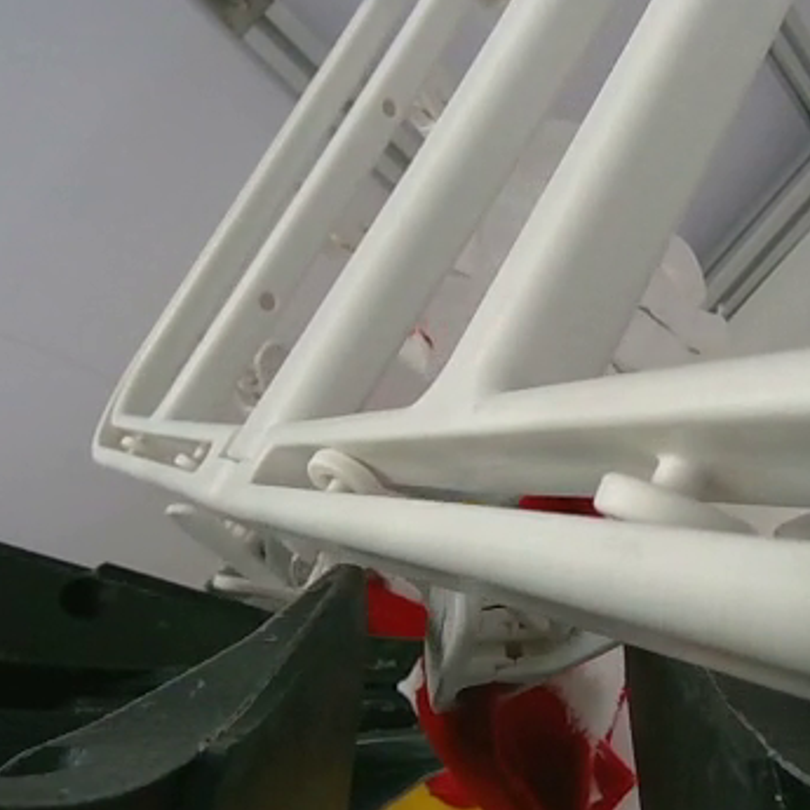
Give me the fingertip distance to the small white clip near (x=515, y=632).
11 mm
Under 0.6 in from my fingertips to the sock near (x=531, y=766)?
no
